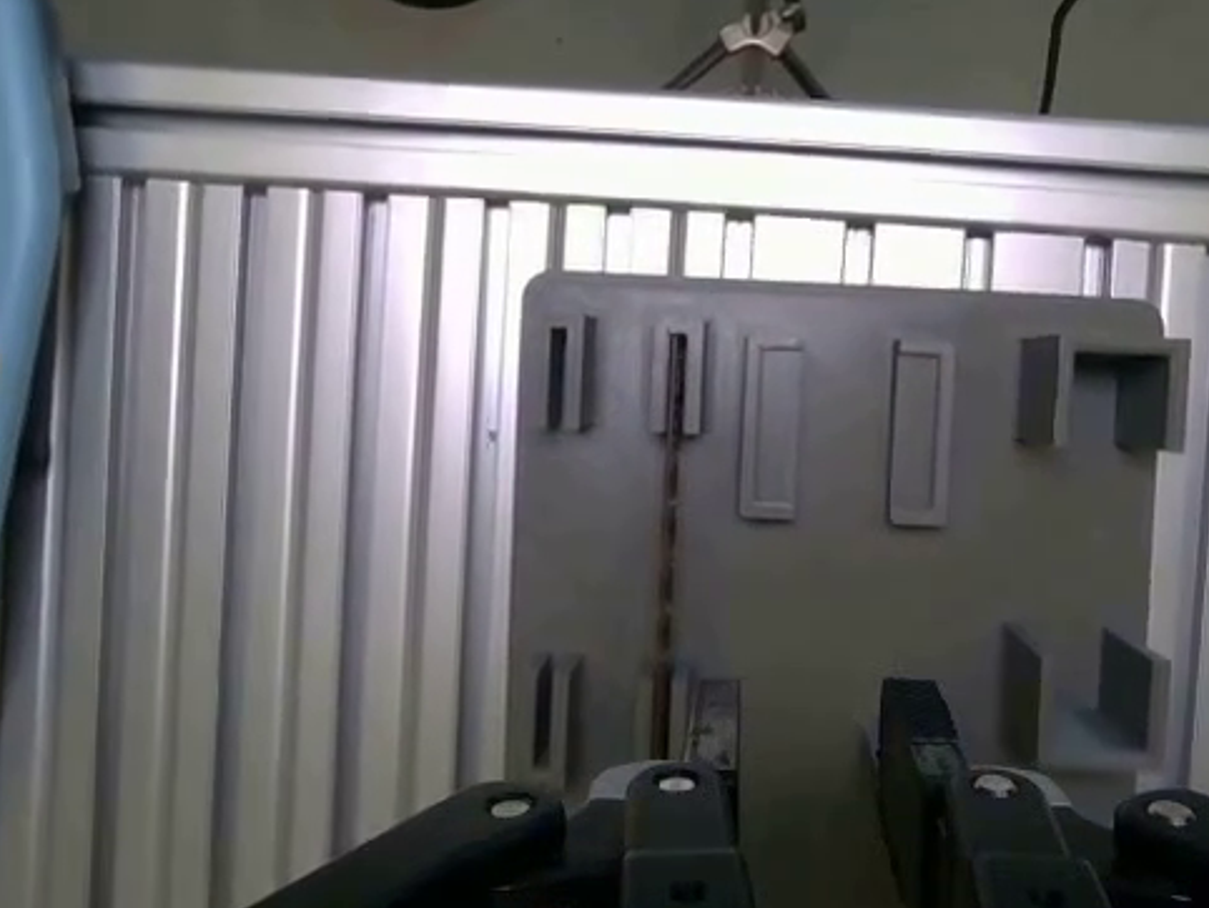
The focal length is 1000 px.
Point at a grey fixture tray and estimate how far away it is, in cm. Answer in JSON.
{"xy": [916, 467], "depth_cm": 31.3}
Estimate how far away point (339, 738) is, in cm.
32.7
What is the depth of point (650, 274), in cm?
31.9
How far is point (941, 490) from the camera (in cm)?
31.0
